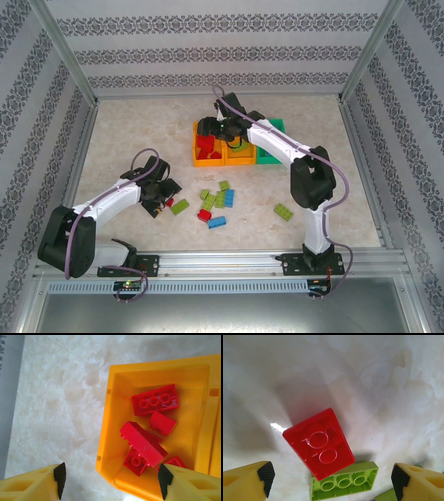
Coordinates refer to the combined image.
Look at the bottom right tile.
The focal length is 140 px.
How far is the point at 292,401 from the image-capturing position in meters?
0.092

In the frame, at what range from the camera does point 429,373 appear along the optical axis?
11.3cm

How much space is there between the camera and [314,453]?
90 millimetres

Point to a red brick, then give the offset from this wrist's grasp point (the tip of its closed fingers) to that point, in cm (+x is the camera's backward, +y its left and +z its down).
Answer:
(319, 442), offset (0.7, 0.8, -1.9)

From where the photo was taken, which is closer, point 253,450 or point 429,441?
point 253,450

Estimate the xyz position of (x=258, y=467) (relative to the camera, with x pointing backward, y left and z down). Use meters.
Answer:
(-0.079, 0.043, 0.028)

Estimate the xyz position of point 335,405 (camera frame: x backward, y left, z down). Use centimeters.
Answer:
(-10.2, -0.3, -1.0)

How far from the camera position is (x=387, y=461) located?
0.490 feet

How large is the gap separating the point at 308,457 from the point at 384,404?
0.245ft

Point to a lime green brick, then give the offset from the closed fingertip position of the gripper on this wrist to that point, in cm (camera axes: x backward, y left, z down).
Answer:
(344,483), offset (-3.7, -1.2, 2.8)

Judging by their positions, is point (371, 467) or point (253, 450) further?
point (371, 467)

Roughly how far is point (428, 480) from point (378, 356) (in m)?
0.081

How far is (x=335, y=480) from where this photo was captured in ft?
0.419

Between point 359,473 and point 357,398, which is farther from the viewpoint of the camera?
point 359,473

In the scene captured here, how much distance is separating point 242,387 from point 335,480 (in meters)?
0.106

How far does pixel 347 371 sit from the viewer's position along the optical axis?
93 millimetres

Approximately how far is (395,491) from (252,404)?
0.109 meters

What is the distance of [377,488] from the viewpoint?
0.168 metres

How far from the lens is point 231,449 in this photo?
0.095 m
